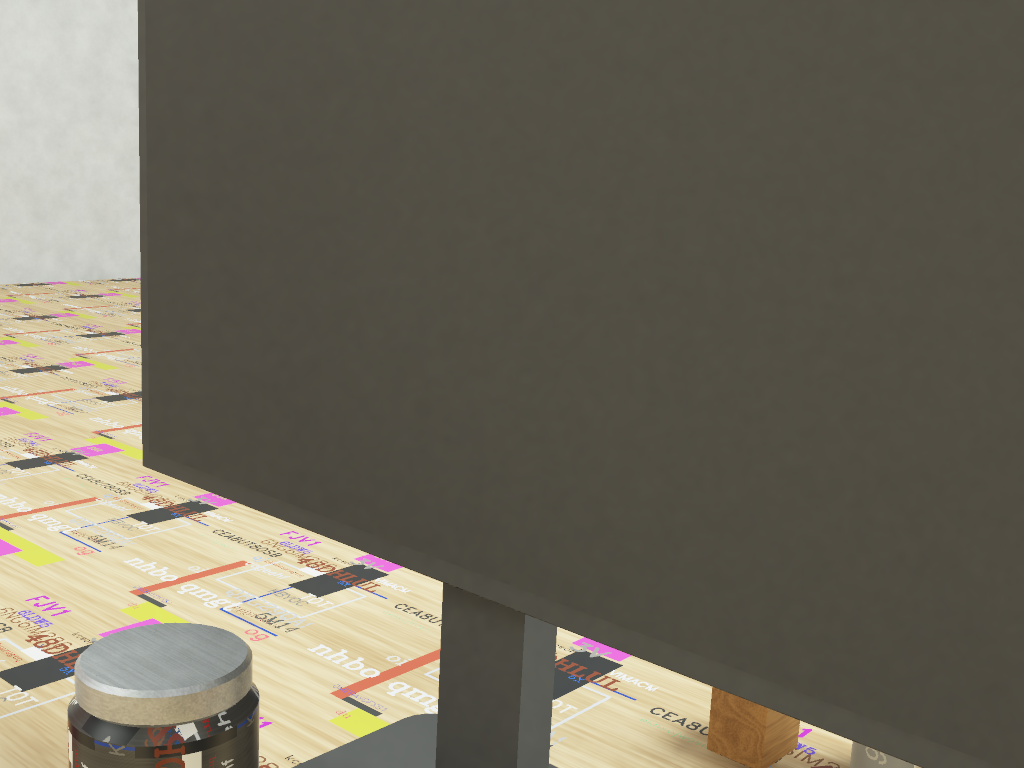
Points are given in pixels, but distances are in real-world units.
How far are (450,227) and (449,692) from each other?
0.772ft

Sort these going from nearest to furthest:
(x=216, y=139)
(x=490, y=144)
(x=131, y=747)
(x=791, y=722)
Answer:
(x=131, y=747), (x=490, y=144), (x=216, y=139), (x=791, y=722)

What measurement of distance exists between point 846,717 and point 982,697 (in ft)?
0.176

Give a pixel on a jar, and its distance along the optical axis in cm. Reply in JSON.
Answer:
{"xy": [165, 700], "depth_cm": 43.6}

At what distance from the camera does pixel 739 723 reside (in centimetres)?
68.6

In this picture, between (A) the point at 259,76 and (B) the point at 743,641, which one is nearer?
(B) the point at 743,641

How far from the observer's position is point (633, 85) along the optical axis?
46.6cm

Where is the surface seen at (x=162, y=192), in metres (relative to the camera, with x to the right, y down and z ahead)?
(-0.209, -0.115, 0.699)

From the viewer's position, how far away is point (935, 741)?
41.2cm

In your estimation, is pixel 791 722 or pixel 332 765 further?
pixel 791 722

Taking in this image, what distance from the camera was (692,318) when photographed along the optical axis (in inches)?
18.11

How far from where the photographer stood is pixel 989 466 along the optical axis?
38.9 cm

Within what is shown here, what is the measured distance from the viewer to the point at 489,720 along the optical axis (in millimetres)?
576

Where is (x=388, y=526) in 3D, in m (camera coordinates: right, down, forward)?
(-0.063, 0.073, 0.595)

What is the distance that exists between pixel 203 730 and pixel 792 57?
333mm

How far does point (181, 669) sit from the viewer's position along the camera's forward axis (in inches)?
17.91

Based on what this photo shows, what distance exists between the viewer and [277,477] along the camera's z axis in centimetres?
65.4

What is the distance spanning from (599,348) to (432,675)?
37.2 cm
